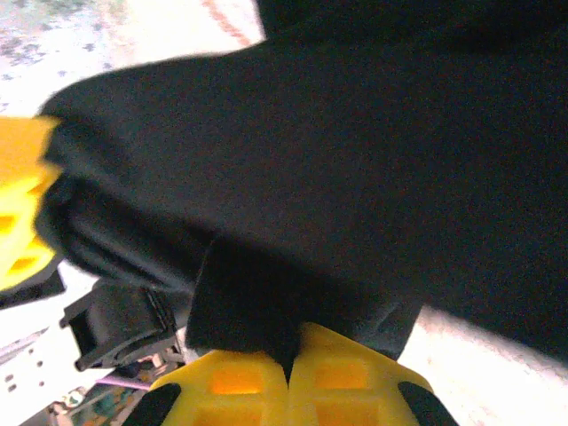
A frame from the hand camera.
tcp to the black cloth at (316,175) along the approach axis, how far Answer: It's 0.5 inches.
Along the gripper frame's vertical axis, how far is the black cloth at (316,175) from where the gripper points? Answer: Move the gripper 1.7 inches up.
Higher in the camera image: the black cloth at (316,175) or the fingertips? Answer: The black cloth at (316,175) is higher in the camera image.
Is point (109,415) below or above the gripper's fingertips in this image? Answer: In the image, point (109,415) is below the gripper's fingertips.
